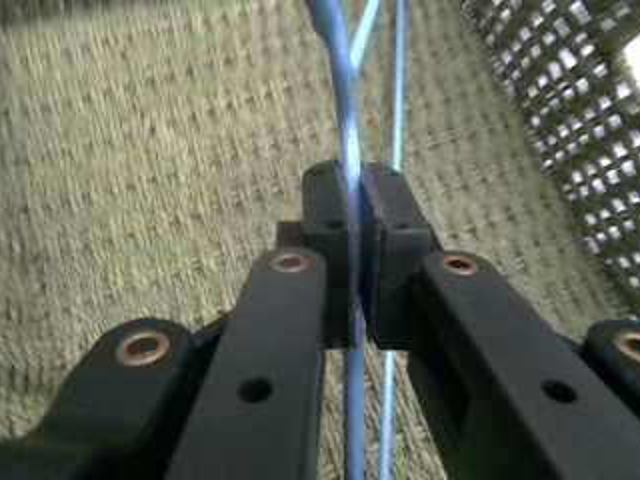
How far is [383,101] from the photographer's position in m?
0.227

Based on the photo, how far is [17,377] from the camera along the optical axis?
0.504ft

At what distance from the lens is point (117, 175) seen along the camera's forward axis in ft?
0.652

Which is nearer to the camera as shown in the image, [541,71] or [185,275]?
[185,275]

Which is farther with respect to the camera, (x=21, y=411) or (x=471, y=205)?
(x=471, y=205)

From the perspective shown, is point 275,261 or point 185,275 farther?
point 185,275

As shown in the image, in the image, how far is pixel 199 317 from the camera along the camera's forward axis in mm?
184

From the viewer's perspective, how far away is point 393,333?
9.2cm

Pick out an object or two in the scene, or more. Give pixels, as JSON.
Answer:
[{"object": "blue wire hanger", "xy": [347, 121]}]

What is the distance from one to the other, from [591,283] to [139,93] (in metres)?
0.241

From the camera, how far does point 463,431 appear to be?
69 mm

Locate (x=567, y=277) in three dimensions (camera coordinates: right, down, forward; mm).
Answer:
(121, 18, 211)

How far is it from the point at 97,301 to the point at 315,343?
152mm

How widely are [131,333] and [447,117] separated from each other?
0.674ft

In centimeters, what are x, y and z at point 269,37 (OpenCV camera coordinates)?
(-2.7, -10.8, 23.0)

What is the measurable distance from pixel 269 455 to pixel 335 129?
191 mm

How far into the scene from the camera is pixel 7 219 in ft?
0.584

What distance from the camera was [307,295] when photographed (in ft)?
0.237
